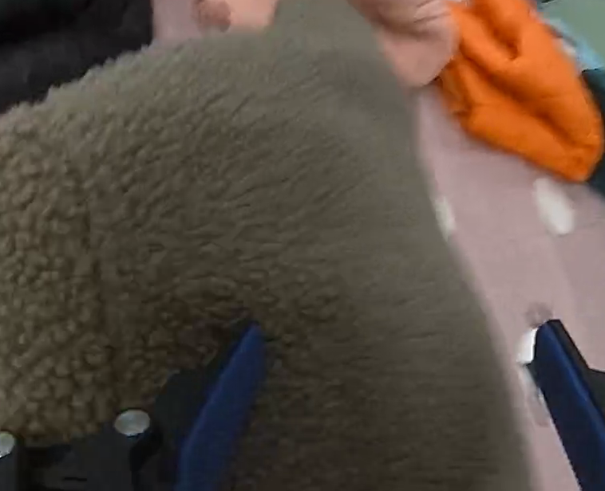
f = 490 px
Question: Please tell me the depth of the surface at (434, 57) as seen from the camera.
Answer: 40.5 cm

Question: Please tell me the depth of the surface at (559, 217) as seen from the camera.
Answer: 49.2 cm

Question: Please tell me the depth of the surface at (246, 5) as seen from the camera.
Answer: 33.8 cm

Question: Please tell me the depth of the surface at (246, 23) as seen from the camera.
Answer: 34.0 cm

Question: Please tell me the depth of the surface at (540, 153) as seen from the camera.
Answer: 49.0 cm

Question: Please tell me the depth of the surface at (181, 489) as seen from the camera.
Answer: 7.2 cm

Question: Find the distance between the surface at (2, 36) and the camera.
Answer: 22.7 cm

